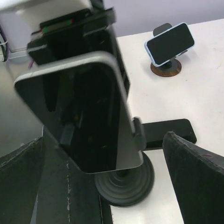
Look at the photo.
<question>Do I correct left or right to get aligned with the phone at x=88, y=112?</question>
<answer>left</answer>
